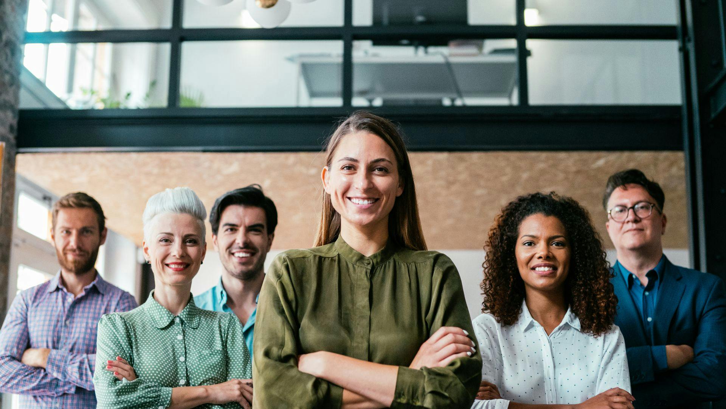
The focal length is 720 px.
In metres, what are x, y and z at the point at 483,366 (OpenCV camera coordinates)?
(0.36, 0.48, 2.13)

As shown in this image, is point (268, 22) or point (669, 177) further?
point (669, 177)

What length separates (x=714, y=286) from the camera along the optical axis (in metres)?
2.71

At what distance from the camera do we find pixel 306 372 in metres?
1.51

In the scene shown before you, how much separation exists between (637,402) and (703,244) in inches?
67.3

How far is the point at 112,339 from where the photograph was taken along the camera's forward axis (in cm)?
212

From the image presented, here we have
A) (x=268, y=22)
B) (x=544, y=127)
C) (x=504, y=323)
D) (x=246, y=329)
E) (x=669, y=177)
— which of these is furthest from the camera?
(x=669, y=177)

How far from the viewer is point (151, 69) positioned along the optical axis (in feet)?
15.9

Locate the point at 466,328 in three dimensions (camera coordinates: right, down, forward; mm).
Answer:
(231, 277, 1607)

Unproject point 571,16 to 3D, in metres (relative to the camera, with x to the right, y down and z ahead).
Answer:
(1.35, -1.21, 4.66)

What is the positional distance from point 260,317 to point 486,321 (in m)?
0.90

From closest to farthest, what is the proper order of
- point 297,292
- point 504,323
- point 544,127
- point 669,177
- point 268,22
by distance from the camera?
point 297,292
point 504,323
point 268,22
point 544,127
point 669,177

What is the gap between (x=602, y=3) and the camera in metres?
4.62

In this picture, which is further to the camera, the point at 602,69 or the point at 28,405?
the point at 602,69

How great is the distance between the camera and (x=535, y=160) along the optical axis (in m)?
4.97

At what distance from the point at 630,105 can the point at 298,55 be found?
216 cm

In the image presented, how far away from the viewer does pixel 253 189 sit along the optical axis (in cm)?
296

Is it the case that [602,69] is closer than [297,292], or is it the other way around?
[297,292]

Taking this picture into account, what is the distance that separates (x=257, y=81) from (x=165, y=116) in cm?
75

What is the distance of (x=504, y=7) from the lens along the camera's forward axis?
4.70 meters

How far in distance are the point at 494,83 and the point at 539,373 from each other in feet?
9.27

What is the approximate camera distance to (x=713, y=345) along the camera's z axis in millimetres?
2559

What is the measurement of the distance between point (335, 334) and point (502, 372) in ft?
2.59
